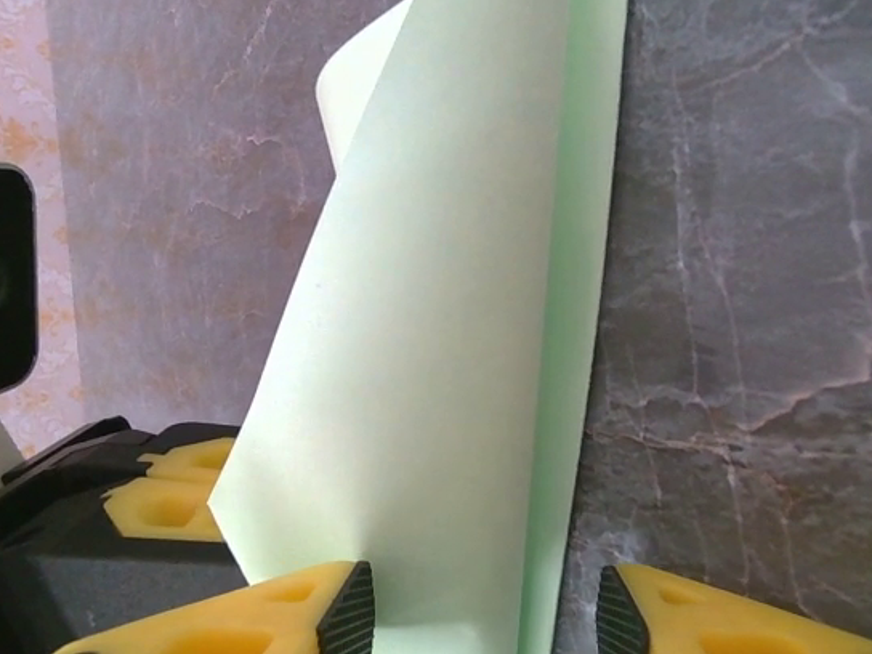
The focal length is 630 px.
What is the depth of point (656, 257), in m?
0.087
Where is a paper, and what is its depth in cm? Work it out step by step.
Position in the image: (390, 451)
Opposite edges: (278, 329), (586, 372)
Apparent size = sqrt((586 - 278)^2 + (372 - 329)^2) = 311 px
True size: about 4.9 cm
Depth = focal length * true size / apparent size = 630 * 4.9 / 311 = 9.9 cm
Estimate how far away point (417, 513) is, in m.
0.099
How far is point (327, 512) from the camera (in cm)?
9.9
